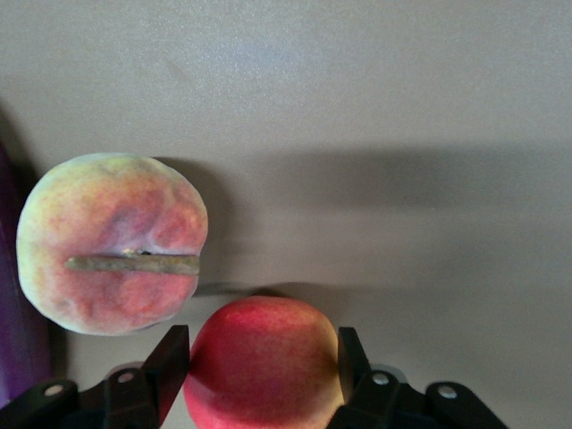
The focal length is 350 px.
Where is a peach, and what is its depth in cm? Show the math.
Location: (113, 242)
Opposite edges: (92, 334), (127, 153)
Span in the image = √((127 - 92)² + (334 - 153)²) = 184 px
Actual span ≈ 7.2 cm
Distance from the camera = focal length · actual span / span in the image = 350 · 7.2 / 184 = 13.7 cm
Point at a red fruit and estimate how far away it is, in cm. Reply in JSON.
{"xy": [264, 357], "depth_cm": 14.0}
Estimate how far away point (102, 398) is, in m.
0.107
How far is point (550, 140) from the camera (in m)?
0.163
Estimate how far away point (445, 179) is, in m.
0.172
